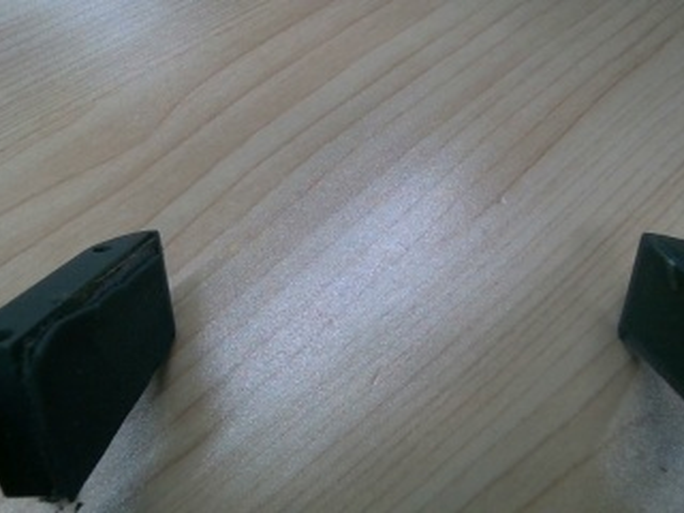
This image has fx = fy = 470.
true distance the spot at pixel x=1, y=208 to the spot at pixel x=131, y=50 - 53 millimeters.
depth excess of the spot at pixel x=43, y=22 over the spot at pixel x=3, y=283 - 30 millimeters.
depth reading for the spot at pixel x=452, y=197 - 109 millimeters.
